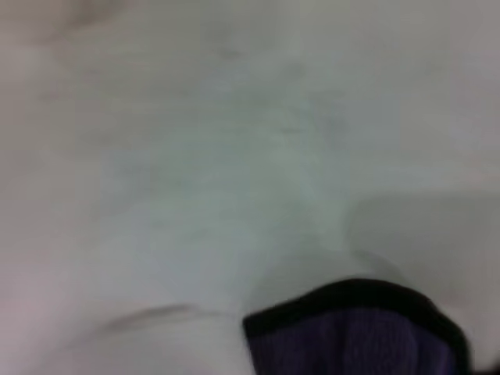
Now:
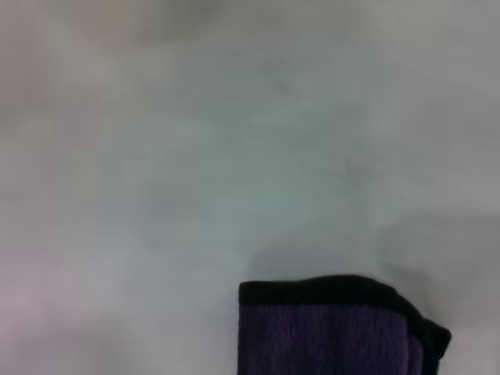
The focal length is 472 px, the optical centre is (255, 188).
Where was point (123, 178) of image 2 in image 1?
[73, 166]
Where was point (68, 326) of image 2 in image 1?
[42, 325]
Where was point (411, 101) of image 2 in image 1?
[345, 47]
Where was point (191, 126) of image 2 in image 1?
[134, 102]
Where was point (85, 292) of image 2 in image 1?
[53, 287]
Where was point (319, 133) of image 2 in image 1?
[263, 90]
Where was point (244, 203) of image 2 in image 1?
[201, 171]
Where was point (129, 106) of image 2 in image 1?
[67, 92]
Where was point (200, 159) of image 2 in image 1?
[149, 135]
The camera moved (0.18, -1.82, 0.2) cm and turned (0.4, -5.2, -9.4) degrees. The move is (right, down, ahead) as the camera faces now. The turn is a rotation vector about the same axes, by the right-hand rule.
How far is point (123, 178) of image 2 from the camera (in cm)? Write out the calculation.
Same point in image 1: (73, 166)
Lens distortion: small
Without the rotation = (73, 166) rotated by (-0.4, 5.2, 9.4) degrees = (126, 145)
Shift in y = 145 - 178 = -33 px
Pixels from centre = 145 - 188 = -43 px
Depth = (focal length · move down - pixels from centre · move ahead) / shift = (472 · (-1.82) - (-43) · 0.2) / (-33) = (-859.04 - (-8.6)) / (-33) = -850.44 / (-33) = 25.8 cm
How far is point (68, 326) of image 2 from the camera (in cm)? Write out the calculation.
Same point in image 1: (42, 325)
Lens distortion: small
Without the rotation = (42, 325) rotated by (-0.4, 5.2, 9.4) degrees = (72, 291)
Shift in y = 291 - 326 = -35 px
Pixels from centre = 291 - 188 = 103 px
Depth = (focal length · move down - pixels from centre · move ahead) / shift = (472 · (-1.82) - 103 · 0.2) / (-35) = (-859.04 - 20.6) / (-35) = -879.64 / (-35) = 25.1 cm
